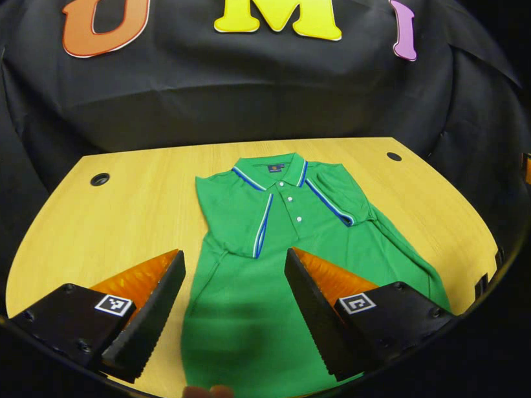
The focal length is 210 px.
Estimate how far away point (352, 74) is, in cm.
47.9
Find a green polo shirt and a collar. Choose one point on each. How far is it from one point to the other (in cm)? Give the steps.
Green polo shirt: pixel (283, 202), depth ≈ 35.7 cm
Collar: pixel (257, 178), depth ≈ 41.4 cm
Difference in the image plane ≈ 6.2 cm
Depth difference = 41.4 - 35.7 = 5.7 cm
Straight-line distance = sqrt(difference in the image plane^2 + depth difference^2) = sqrt(6.2^2 + 5.7^2) = 8.4 cm
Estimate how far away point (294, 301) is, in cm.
19.8
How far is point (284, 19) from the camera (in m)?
0.369
